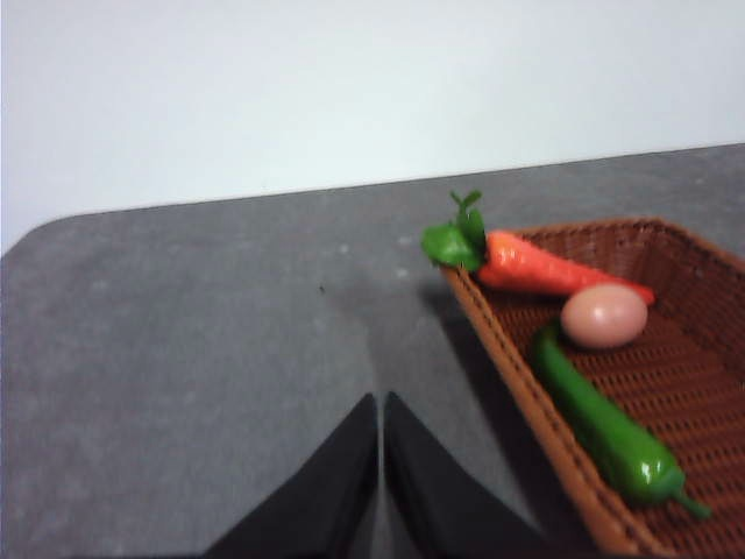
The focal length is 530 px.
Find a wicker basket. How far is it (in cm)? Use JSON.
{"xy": [679, 379], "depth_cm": 34.1}
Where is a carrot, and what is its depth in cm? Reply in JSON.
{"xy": [508, 262], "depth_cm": 37.9}
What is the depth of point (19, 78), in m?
0.622
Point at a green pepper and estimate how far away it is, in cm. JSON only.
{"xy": [634, 462], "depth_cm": 24.8}
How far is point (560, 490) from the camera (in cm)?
28.4
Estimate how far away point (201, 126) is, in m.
0.685
